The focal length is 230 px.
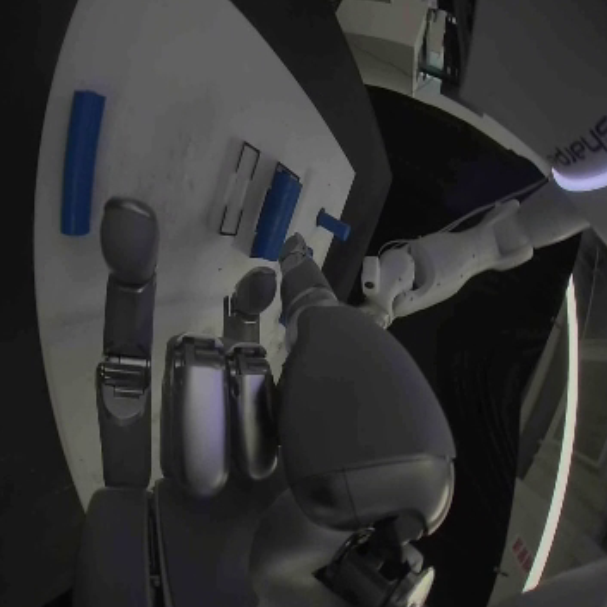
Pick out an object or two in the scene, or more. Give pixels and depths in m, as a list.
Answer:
- bar (81, 162): 0.060 m

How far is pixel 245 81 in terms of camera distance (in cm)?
12.9

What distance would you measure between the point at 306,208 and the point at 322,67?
126 mm

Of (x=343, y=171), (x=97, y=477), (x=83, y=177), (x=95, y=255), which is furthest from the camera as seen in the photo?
(x=343, y=171)

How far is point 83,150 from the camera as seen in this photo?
2.30 inches

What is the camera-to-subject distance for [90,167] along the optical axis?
0.064 metres

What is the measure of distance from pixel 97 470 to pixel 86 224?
0.181 metres

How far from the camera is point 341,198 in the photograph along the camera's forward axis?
1.181 ft

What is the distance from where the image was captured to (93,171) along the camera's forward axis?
65 millimetres

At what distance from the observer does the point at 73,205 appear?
0.064m

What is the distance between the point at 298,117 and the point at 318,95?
4.1 centimetres

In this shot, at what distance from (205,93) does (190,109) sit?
0.52 inches

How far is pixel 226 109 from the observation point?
127 millimetres

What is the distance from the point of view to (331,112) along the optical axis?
0.772ft

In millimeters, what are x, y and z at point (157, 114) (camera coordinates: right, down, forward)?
(-74, -82, 91)

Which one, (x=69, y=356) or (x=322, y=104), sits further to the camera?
(x=322, y=104)

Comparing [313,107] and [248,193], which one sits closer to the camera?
[248,193]

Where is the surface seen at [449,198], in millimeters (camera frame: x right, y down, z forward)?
(824, -467, 1121)
